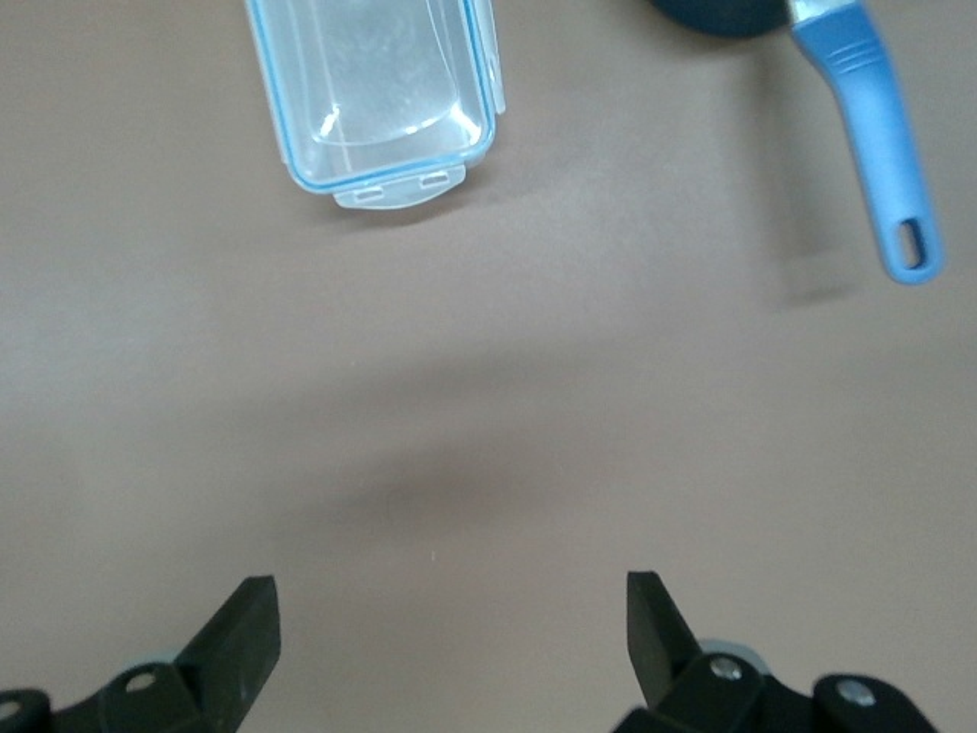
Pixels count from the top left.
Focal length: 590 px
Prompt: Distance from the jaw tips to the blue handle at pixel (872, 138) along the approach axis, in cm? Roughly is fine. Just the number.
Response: 16

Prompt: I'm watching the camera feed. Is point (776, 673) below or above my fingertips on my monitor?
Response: below

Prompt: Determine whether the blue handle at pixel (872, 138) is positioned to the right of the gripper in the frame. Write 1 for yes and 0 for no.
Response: 1

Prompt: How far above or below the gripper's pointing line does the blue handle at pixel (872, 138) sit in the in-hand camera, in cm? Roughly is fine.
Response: 16 up

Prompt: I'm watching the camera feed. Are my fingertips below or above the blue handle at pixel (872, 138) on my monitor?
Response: below

